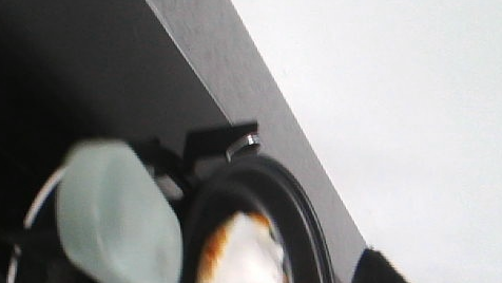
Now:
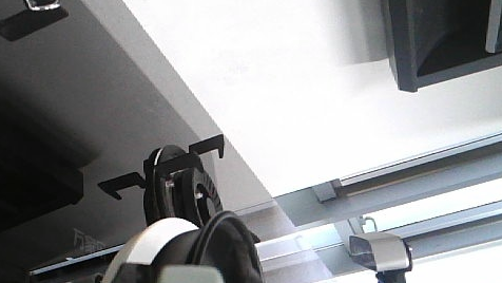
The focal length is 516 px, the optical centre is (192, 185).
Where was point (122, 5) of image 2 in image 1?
[344, 211]
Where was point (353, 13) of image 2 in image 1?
out of view
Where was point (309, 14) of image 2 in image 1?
out of view
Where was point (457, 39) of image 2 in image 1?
out of view
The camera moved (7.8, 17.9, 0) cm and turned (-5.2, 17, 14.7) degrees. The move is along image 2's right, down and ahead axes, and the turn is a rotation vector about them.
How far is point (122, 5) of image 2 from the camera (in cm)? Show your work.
Same point in image 1: (344, 211)
Lens distortion: small
Without the rotation = (344, 211) rotated by (5.2, -17, -14.7) degrees = (184, 145)
Disparity in y = 145 − 5 = 140 px
Pixels from centre = 145 − 185 = -40 px
Depth = (focal length × move down − pixels from centre × move ahead) ÷ disparity = (516 × 17.9 − (-40) × 0) ÷ 140 = (9236.4 − 0) ÷ 140 = 9236.4 ÷ 140 = 66.0 cm
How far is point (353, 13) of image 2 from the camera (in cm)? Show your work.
Same point in image 1: out of view, so can't triangulate
Estimated depth ≈ 74.0 cm
